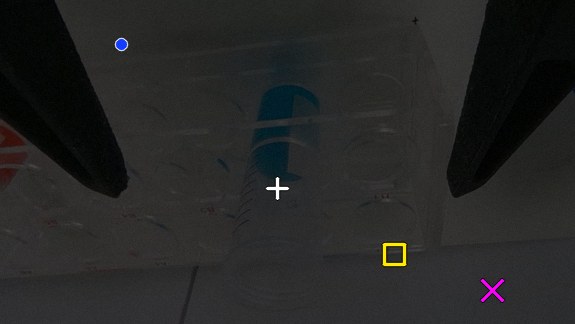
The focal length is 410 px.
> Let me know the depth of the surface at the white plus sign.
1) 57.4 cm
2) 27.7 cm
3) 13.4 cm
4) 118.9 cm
3) 13.4 cm
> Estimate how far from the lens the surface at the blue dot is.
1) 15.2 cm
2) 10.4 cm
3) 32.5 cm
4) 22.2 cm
4) 22.2 cm
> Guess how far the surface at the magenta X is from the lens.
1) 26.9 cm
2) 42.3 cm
1) 26.9 cm
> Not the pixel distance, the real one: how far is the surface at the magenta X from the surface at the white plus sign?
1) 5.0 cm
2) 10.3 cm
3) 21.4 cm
3) 21.4 cm
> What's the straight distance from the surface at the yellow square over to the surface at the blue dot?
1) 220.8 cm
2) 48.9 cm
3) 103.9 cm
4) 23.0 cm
4) 23.0 cm
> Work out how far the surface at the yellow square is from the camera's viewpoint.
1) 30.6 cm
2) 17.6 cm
1) 30.6 cm
